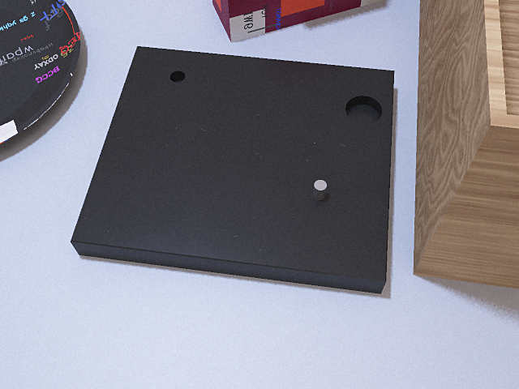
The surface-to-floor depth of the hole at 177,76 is 7 millimetres.
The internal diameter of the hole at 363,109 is 17 millimetres.
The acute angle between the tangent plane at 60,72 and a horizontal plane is 23 deg.
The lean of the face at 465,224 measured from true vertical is 0 deg.
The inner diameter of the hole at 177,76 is 8 millimetres.
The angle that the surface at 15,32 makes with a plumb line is 90 deg.
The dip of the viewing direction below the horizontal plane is 59 deg.
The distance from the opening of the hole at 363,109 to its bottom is 6 millimetres.
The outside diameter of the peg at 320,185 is 5 millimetres.
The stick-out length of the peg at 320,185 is 8 millimetres.
